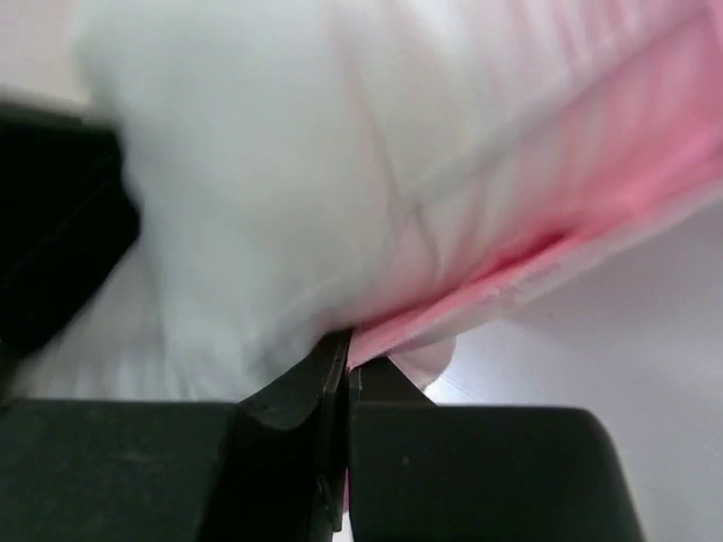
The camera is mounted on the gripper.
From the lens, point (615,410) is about 330 mm away.
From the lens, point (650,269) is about 316 mm away.
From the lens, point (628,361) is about 324 mm away.
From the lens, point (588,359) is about 338 mm away.
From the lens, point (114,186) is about 124 mm away.
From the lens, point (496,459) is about 32 mm away.
